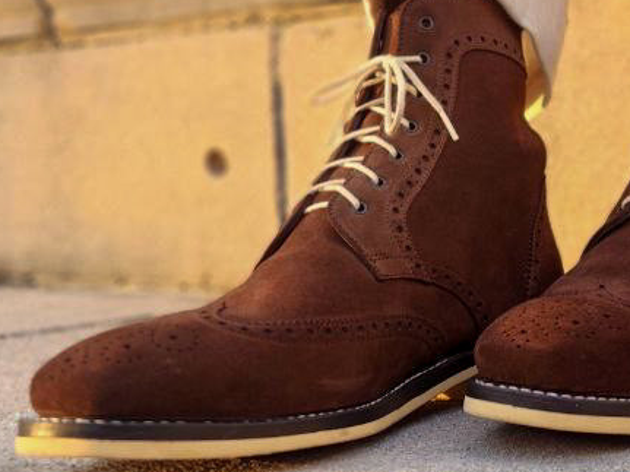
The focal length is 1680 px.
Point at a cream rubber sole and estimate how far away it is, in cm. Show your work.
Position in the image: (240, 434)
Opposite edges: (19, 456), (472, 377)
Size in the image = sqrt((472 - 19)^2 + (456 - 377)^2) = 460 px
Real size: about 19.3 cm
Distance = focal length * real size / size in the image = 1680 * 19.3 / 460 = 70.5 cm
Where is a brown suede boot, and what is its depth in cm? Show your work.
Position in the image: (342, 269)
Opposite edges: (43, 456), (522, 104)
Size in the image = sqrt((522 - 43)^2 + (456 - 104)^2) = 594 px
Real size: about 27.4 cm
Distance = focal length * real size / size in the image = 1680 * 27.4 / 594 = 77.5 cm
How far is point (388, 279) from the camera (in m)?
0.77
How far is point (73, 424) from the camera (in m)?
0.68
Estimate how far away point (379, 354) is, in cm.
75.4
